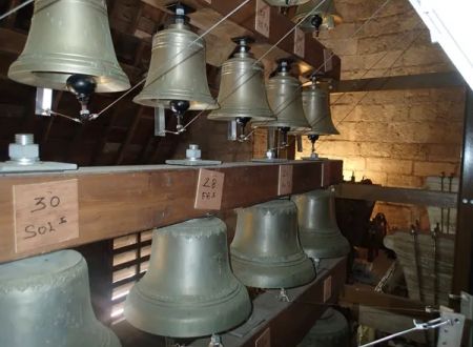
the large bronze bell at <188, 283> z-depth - 120 centimetres
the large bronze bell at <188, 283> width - 28 centimetres
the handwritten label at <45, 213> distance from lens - 91 centimetres
